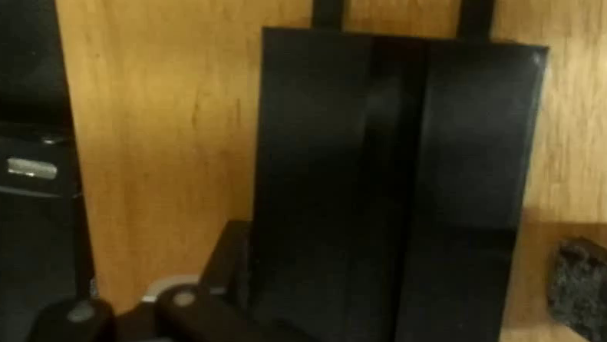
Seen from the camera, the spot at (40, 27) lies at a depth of 0.232 m.
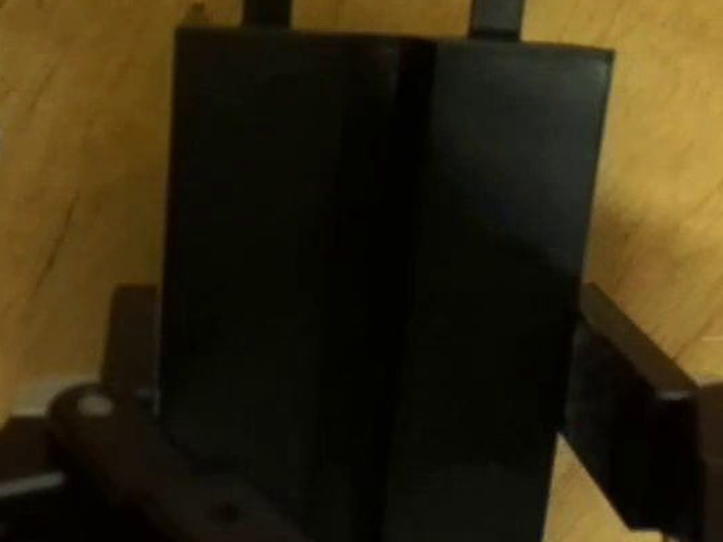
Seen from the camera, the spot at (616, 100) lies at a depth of 0.196 m.
